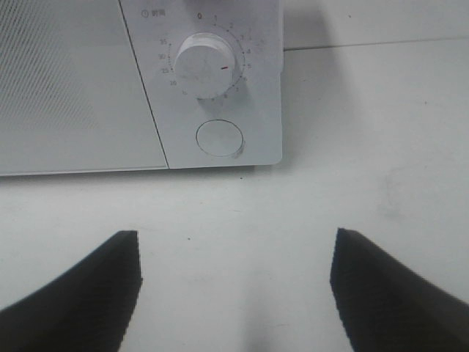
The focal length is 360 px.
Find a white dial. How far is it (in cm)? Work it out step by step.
Location: (206, 61)
Endpoints: (204, 33), (204, 98)
Apparent size = 98 - 33 = 65 px
Actual size: about 3.9 cm
Depth = focal length * actual size / apparent size = 360 * 3.9 / 65 = 21.6 cm
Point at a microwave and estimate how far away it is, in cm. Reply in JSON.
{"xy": [114, 84], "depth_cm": 25.4}
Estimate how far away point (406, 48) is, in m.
0.455
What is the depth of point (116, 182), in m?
0.325
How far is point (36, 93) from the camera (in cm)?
26.4
